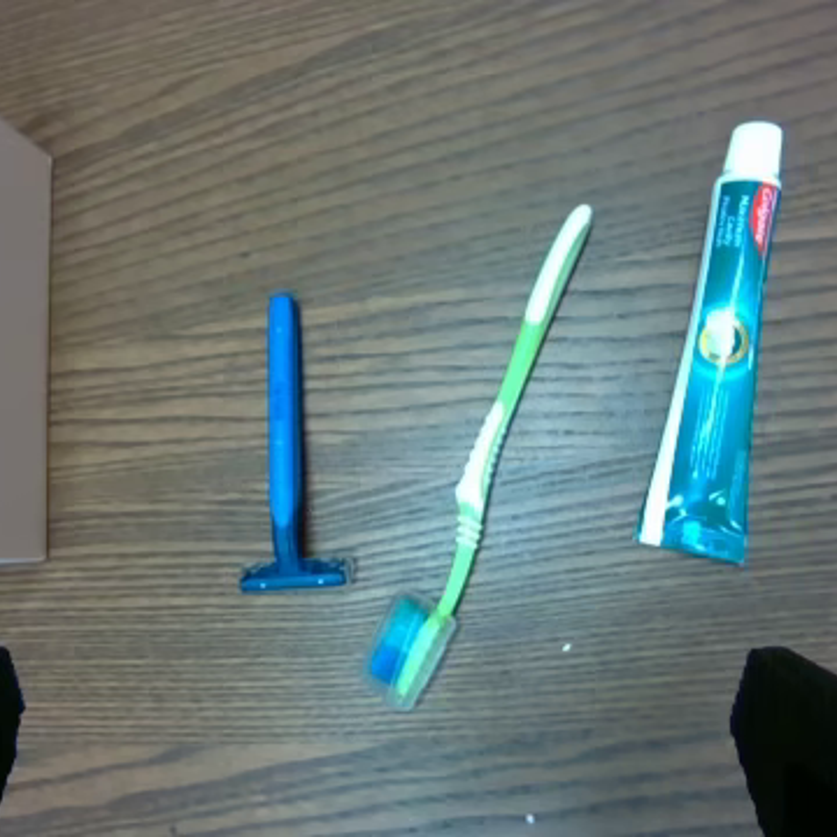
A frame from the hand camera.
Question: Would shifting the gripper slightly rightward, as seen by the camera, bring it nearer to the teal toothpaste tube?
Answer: yes

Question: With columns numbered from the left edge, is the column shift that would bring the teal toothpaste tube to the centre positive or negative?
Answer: negative

